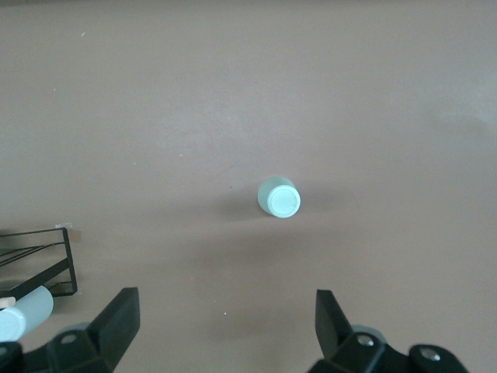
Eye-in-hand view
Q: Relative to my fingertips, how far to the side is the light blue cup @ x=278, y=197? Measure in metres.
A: Approximately 0.060 m right.
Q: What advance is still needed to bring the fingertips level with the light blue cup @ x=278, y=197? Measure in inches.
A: It's 13.3 in.
